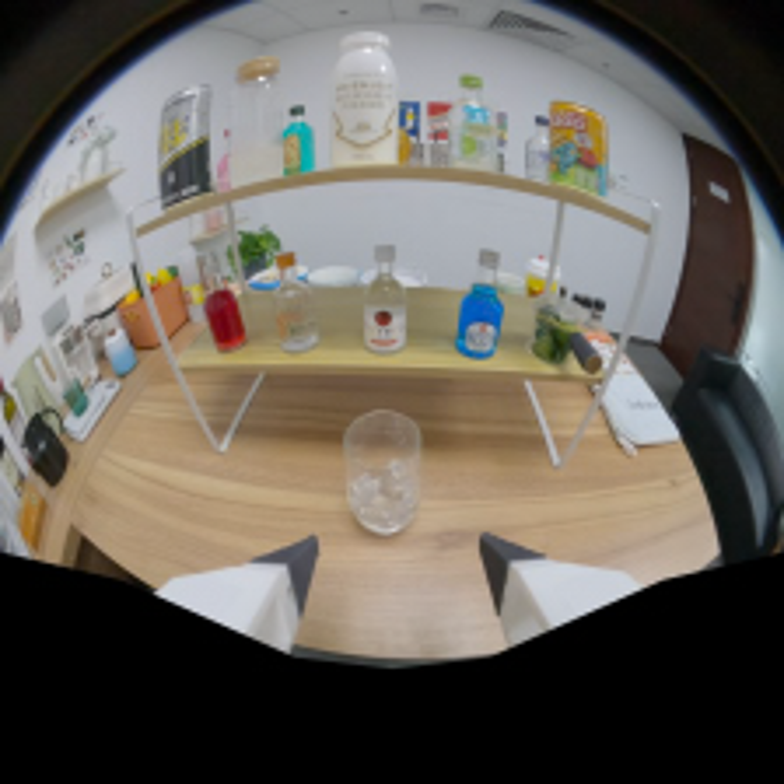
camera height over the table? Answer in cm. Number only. 31.7
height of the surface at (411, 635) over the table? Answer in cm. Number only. 0.0
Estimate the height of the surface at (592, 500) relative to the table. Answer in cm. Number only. 0.0
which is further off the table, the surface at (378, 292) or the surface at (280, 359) surface at (378, 292)
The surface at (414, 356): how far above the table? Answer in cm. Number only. 16.0
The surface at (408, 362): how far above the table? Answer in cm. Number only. 15.9
